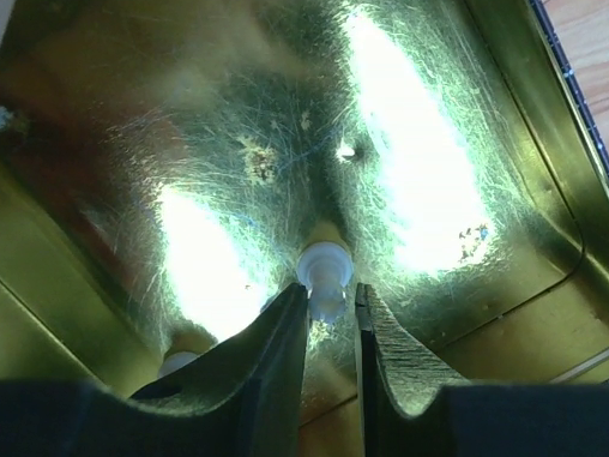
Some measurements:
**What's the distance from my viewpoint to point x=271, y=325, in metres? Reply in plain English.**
From where the picture was taken, point x=271, y=325 is about 0.108 m away.

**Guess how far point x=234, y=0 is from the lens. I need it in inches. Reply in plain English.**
The distance from the camera to point x=234, y=0 is 5.7 in.

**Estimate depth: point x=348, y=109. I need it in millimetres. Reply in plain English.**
The distance between the lens and point x=348, y=109 is 154 mm.

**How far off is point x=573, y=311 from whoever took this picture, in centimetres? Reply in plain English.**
The camera sees point x=573, y=311 at a depth of 15.6 cm.

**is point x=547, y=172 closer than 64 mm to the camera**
no

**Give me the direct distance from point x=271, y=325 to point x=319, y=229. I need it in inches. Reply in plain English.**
A straight line from point x=271, y=325 to point x=319, y=229 would be 2.6 in long.

